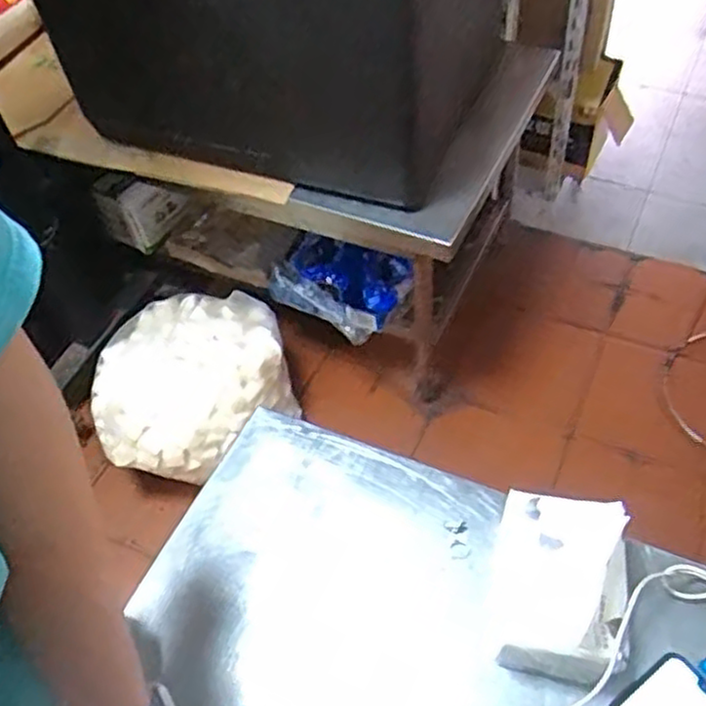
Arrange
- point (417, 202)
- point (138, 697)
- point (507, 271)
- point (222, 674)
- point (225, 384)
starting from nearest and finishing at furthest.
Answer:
point (138, 697)
point (222, 674)
point (417, 202)
point (225, 384)
point (507, 271)

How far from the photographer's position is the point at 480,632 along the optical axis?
550 mm

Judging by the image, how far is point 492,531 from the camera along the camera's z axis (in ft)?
1.981

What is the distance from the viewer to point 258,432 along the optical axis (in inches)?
26.83

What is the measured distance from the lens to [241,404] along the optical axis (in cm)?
145.3

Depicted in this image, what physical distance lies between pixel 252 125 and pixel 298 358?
2.340 ft

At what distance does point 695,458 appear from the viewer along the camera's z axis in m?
1.537

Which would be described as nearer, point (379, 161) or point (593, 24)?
point (379, 161)

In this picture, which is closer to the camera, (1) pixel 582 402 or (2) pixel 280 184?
(2) pixel 280 184

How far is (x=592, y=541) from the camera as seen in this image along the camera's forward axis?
1.715 feet

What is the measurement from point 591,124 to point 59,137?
1.428 meters

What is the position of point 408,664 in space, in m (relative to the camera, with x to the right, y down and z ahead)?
(0.043, 0.240, 0.549)

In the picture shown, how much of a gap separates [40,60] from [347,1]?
0.834 metres

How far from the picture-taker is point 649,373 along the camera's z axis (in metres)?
1.725

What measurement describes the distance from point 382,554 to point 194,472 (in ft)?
3.051

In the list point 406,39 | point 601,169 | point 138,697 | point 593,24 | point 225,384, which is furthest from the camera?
point 601,169

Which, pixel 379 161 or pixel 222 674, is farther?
pixel 379 161

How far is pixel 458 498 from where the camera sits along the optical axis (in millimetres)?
623

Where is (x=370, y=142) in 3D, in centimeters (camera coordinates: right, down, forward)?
(2.9, -33.9, 119.4)

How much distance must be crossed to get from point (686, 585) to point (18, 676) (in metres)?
0.472

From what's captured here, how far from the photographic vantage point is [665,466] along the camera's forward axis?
1523mm

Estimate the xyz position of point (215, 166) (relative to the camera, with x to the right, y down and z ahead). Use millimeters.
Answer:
(-241, -327, 1310)

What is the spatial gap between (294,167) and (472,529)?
2.808 feet
